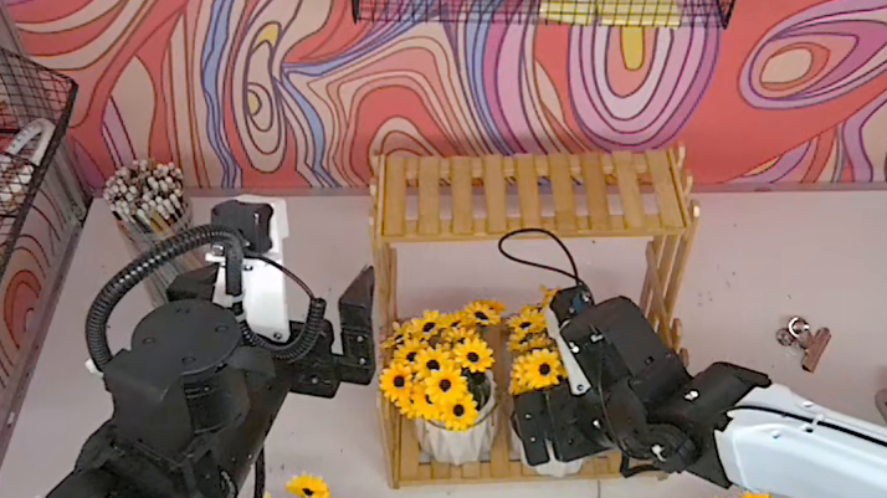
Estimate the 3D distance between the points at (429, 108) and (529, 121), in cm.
13.3
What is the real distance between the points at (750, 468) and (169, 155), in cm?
89.8
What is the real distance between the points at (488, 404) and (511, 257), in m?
0.186
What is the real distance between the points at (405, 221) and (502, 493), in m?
0.317
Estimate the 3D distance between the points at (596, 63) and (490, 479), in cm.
53.0
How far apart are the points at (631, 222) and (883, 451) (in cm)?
33.5
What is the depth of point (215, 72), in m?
1.129
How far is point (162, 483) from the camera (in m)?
0.506
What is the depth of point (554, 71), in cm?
113.5
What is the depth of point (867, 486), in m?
0.527
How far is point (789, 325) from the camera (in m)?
1.060
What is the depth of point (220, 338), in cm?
48.8
